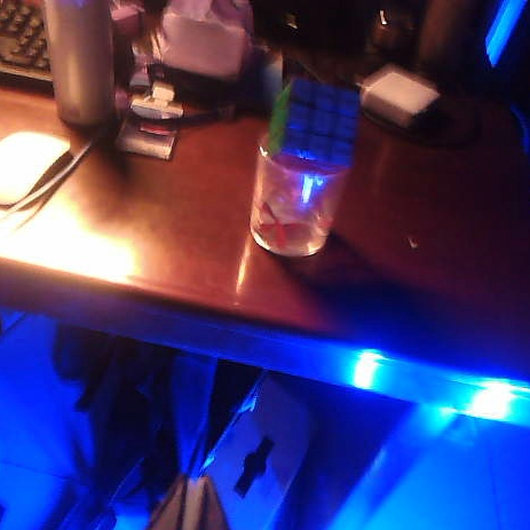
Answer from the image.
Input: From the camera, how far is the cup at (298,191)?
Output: 43.1 cm
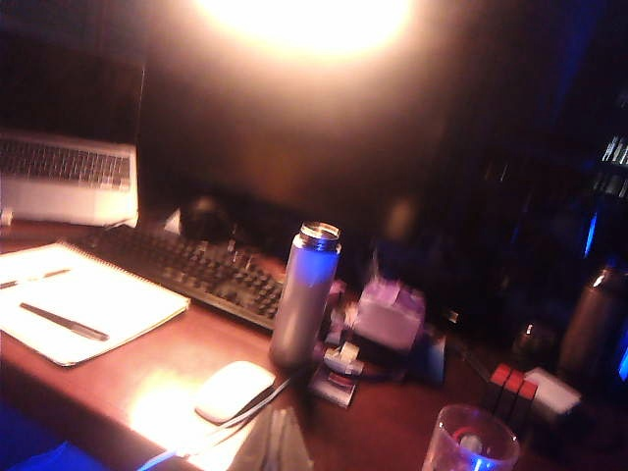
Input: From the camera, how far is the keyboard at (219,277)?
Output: 79.6 cm
